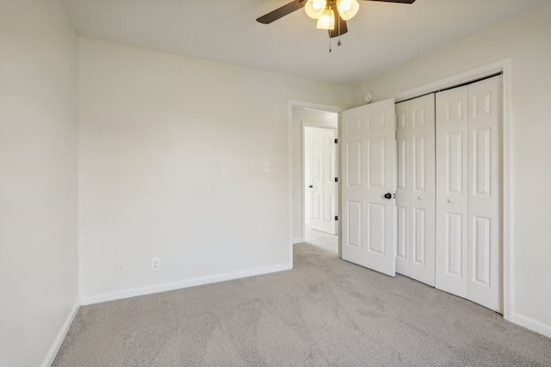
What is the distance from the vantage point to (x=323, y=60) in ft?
9.23

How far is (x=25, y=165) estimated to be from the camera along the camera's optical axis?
4.40ft

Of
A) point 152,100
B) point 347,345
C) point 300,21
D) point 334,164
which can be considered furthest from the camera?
point 334,164

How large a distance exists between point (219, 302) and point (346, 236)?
1855mm

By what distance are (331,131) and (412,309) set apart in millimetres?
3520

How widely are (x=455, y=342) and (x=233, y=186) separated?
2.26m

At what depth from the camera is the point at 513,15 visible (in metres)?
2.01

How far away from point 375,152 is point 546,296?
6.02 feet

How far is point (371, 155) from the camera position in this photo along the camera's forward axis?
3145 millimetres

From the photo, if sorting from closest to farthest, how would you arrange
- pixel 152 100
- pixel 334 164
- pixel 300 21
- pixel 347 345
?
1. pixel 347 345
2. pixel 300 21
3. pixel 152 100
4. pixel 334 164

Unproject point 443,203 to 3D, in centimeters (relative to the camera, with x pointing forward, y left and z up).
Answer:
(257, -162, -19)

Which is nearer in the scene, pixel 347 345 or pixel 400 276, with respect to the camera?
pixel 347 345

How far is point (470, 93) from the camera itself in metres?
2.35

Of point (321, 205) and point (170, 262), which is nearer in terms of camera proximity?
point (170, 262)

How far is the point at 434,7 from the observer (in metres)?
1.92

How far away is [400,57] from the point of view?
8.95 ft

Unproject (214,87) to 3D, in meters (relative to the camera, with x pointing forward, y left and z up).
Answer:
(2.82, 0.64, 1.02)

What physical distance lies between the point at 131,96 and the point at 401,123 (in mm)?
2808

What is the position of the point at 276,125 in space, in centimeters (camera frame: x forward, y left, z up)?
(315, -2, 69)

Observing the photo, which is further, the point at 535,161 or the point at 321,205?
the point at 321,205

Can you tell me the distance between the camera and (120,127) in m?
2.44

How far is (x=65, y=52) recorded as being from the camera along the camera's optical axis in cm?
197

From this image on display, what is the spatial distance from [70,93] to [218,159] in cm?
133
